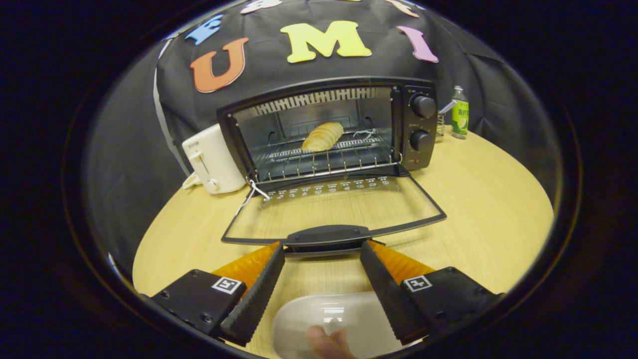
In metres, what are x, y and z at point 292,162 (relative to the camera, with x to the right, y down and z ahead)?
(-0.056, -0.050, 0.295)

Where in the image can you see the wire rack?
(324, 160)

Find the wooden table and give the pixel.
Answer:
[488,200]

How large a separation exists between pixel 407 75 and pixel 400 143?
56.0 cm

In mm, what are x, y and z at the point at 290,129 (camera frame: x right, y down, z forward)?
(-85, -167, 395)

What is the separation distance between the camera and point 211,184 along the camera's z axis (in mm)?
289

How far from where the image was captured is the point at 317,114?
376mm

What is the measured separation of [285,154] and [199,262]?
281 millimetres

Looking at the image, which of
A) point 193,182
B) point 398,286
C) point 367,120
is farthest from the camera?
point 193,182

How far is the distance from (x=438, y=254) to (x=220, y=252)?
0.942 feet

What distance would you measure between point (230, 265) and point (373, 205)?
7.71 inches

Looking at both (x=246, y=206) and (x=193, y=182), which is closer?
(x=246, y=206)

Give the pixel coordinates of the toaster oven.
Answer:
[329, 130]

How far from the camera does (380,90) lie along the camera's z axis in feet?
0.602

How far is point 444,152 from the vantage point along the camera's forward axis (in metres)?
0.320

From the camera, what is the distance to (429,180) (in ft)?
0.814

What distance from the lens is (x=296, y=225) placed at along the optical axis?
0.216 m

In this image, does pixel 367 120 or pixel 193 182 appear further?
pixel 193 182

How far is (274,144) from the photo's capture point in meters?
0.350

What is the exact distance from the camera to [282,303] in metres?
0.119

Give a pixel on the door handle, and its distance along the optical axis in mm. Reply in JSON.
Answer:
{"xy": [326, 235], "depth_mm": 147}

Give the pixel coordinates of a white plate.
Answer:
(339, 319)
